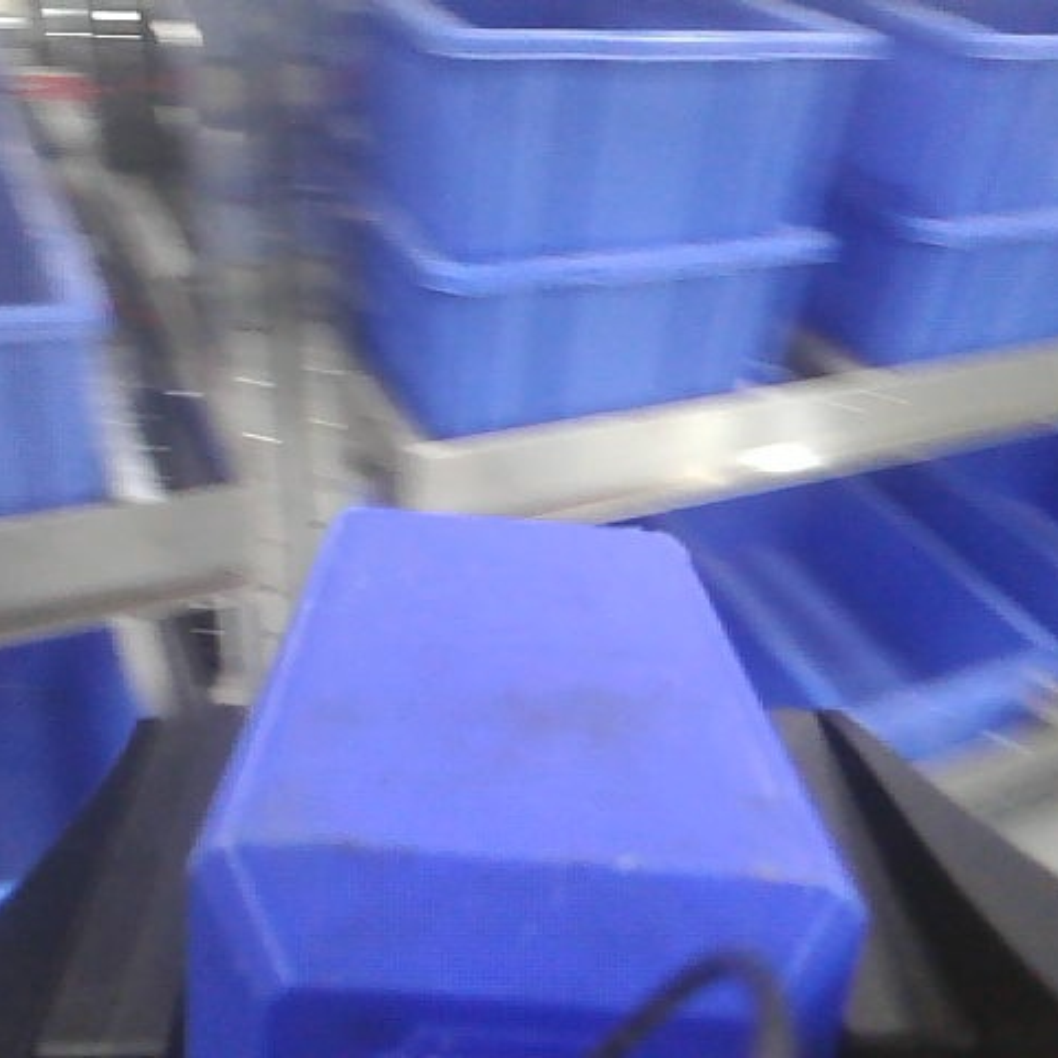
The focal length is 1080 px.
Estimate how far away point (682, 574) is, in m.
0.120
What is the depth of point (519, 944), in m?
0.071
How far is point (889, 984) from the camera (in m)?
0.079
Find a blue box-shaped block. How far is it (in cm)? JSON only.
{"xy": [512, 794], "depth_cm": 7.9}
